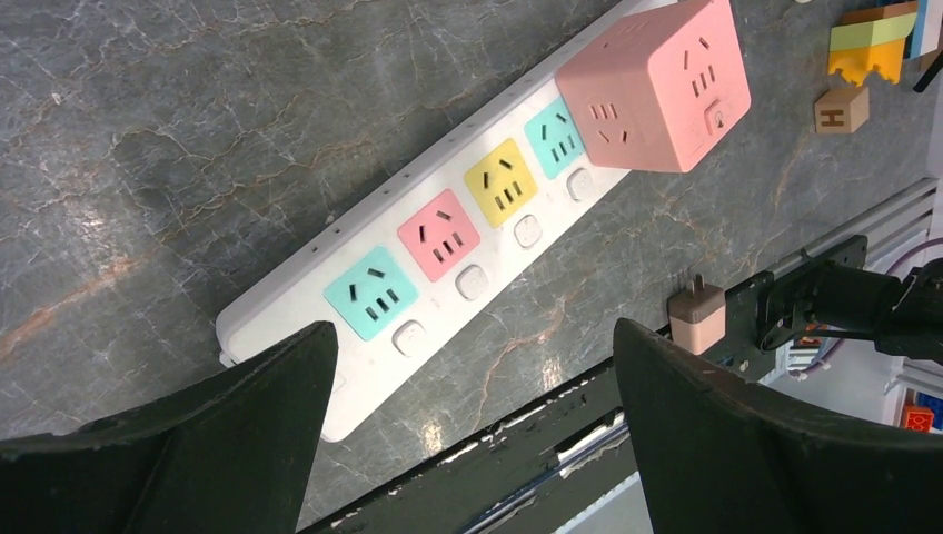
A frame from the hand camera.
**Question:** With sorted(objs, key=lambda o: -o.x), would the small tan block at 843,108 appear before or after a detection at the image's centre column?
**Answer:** Before.

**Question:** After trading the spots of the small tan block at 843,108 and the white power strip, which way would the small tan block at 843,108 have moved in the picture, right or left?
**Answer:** Left.

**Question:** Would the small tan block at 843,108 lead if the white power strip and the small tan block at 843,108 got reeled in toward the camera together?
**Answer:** No.

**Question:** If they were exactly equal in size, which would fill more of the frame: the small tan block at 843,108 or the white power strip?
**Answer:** The white power strip.

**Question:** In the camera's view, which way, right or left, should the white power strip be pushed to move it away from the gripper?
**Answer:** Left.

